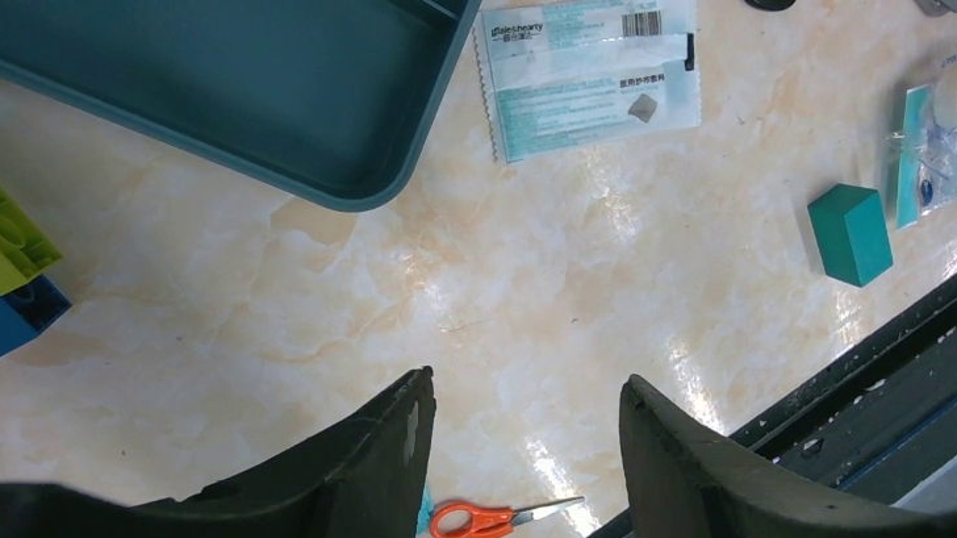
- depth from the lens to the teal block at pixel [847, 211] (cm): 29.5
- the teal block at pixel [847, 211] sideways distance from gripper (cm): right by 17.0
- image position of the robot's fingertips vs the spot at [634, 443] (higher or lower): higher
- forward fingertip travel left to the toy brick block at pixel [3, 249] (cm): 4.7
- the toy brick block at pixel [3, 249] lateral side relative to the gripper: left
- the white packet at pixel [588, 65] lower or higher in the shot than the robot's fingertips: higher
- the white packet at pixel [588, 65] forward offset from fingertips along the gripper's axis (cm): 15.9
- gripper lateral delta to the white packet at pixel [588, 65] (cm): right by 2.8
